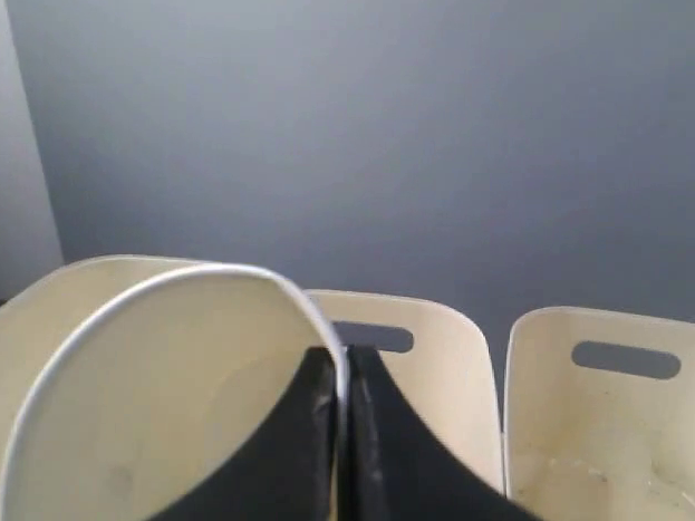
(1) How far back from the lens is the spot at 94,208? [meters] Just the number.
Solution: 0.907
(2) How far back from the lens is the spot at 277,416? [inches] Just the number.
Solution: 3.4
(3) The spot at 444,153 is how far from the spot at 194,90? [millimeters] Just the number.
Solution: 352
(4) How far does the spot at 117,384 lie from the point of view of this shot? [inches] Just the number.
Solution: 5.8
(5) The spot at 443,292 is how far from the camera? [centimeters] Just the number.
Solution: 79.6
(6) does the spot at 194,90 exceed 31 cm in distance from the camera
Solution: Yes
